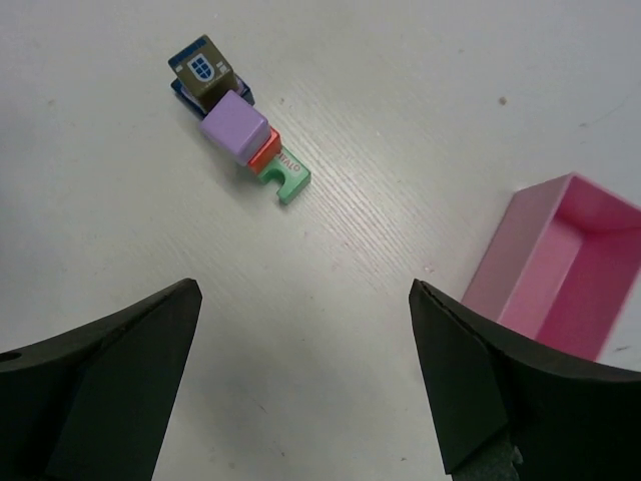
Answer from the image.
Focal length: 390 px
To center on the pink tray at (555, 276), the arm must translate right.
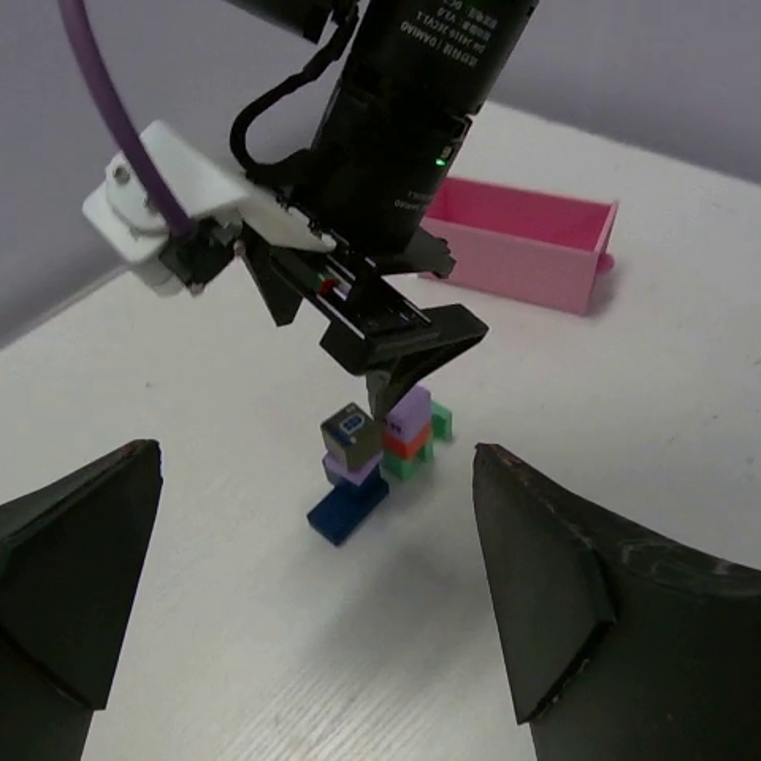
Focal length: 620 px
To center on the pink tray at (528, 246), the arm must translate right.
